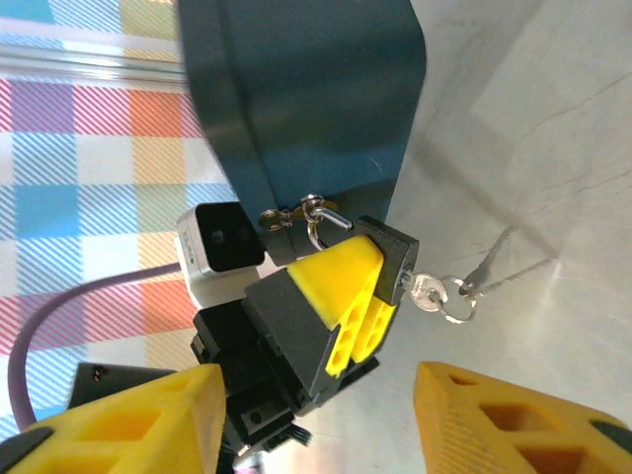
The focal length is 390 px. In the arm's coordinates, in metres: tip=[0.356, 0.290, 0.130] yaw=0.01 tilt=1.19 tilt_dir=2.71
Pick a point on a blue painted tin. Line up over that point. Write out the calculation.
Blue painted tin: at (306, 89)
Going straight down, the gripper lands at: (612, 326)
Gap right in the picture ≈ -0.032 m
Gap up in the picture ≈ 0.081 m
Picture right, in the arm's axes = (cos(yaw), sin(yaw)) = (cos(0.01), sin(0.01)) = (1.000, 0.010)
Picture up, in the arm's axes = (-sin(yaw), cos(yaw)) = (-0.010, 1.000)
Move = gap right * picture right + gap up * picture up = -0.032 * (1.000, 0.010) + 0.081 * (-0.010, 1.000) = (-0.033, 0.081) m
Target = tip + move = (0.356, 0.290) + (-0.033, 0.081) = (0.323, 0.371) m
Distance to move = sqrt((-0.033)^2 + 0.081^2) = 0.087 m
Lined up before the move (within 0.02 m)? 0.087 >= 0.02, so no
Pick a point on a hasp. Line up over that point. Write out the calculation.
Hasp: at (281, 216)
Going straight down, the gripper lands at: (612, 326)
Gap right in the picture ≈ -0.097 m
Gap up in the picture ≈ 0.042 m
Picture right, in the arm's axes = (cos(yaw), sin(yaw)) = (cos(0.01), sin(0.01)) = (1.000, 0.010)
Picture up, in the arm's axes = (-sin(yaw), cos(yaw)) = (-0.010, 1.000)
Move = gap right * picture right + gap up * picture up = -0.097 * (1.000, 0.010) + 0.042 * (-0.010, 1.000) = (-0.097, 0.041) m
Target = tip + move = (0.356, 0.290) + (-0.097, 0.041) = (0.259, 0.331) m
Distance to move = sqrt((-0.097)^2 + 0.041^2) = 0.105 m
Lined up before the move (within 0.02 m)? 0.105 >= 0.02, so no
